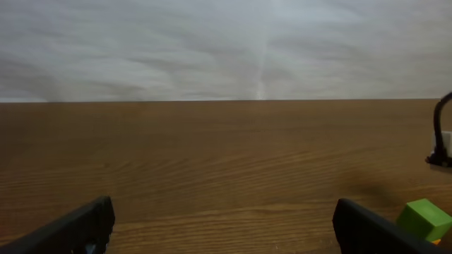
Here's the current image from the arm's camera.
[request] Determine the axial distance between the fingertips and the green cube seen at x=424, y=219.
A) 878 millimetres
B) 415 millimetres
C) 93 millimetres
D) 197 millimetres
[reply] C)
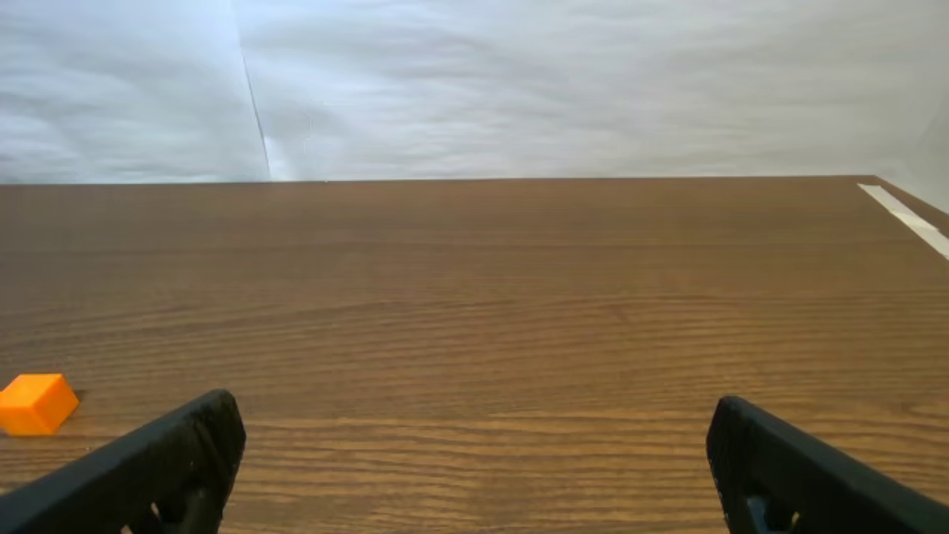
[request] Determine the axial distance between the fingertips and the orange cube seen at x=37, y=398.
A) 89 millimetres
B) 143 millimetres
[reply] B)
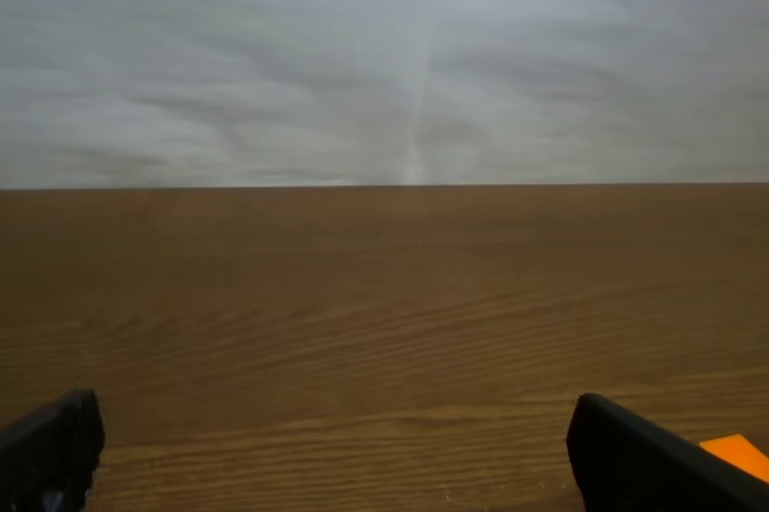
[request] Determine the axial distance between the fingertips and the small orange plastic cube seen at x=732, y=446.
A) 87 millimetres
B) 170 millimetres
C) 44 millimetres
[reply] B)
